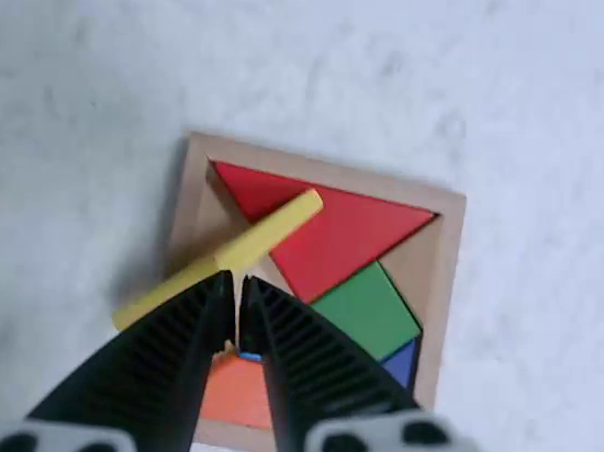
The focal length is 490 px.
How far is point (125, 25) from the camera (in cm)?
20.5
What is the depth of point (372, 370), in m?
0.091
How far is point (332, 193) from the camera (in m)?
0.202
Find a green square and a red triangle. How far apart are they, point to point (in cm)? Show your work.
Green square: at (364, 306), depth ≈ 19.8 cm
Red triangle: at (356, 227), depth ≈ 20.2 cm
Difference across the image ≈ 3.2 cm
Depth difference = 20.2 - 19.8 = 0.4 cm
Total distance = sqrt(difference across the image^2 + depth difference^2) = sqrt(3.2^2 + 0.4^2) = 3.2 cm
